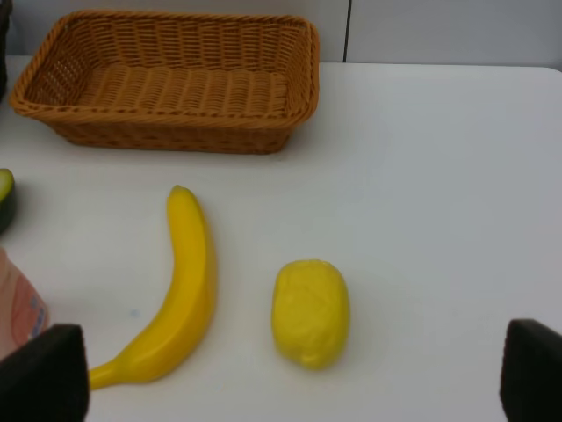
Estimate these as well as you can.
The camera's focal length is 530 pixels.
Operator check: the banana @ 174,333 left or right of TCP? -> left
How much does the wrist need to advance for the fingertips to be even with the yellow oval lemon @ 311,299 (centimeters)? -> 22.3
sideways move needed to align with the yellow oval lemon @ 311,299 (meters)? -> right 0.018
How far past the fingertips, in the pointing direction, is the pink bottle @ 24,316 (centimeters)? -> 23.3
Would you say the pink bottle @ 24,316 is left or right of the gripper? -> left
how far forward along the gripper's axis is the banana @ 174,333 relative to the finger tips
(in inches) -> 8.8
